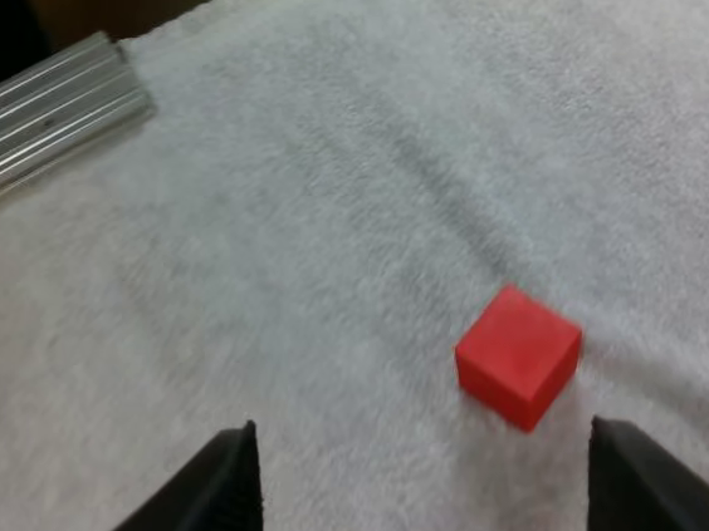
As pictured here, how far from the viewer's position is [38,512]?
0.361 meters

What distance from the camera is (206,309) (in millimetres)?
403

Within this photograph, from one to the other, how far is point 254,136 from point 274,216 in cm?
6.5

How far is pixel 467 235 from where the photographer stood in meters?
0.397

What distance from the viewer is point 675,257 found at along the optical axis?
36.6 centimetres

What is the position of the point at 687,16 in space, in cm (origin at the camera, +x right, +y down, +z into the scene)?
(19.7, -14.7, 45.0)

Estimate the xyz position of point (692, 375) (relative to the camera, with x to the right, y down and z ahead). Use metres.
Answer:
(0.148, 0.049, 0.334)

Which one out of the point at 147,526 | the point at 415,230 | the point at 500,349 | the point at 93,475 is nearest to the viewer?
the point at 147,526

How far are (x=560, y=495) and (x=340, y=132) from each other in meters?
0.240

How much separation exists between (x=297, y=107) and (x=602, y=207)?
194 mm

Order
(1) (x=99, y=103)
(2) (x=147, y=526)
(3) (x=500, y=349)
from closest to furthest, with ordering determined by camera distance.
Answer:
(2) (x=147, y=526) < (3) (x=500, y=349) < (1) (x=99, y=103)

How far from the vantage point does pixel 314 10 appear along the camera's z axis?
0.518 meters

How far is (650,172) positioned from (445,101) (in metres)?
0.125

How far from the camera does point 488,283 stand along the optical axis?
380 millimetres

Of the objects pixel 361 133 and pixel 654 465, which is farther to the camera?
pixel 361 133

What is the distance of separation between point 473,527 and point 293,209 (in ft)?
0.649

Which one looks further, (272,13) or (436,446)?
(272,13)

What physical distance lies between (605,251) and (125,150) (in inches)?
11.46

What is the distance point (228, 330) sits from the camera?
1.294 feet

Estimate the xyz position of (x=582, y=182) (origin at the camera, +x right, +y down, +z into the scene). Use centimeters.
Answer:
(12.0, -4.4, 40.1)

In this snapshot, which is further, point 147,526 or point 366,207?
point 366,207

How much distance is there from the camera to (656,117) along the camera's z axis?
41.4 cm

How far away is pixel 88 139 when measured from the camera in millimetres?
487
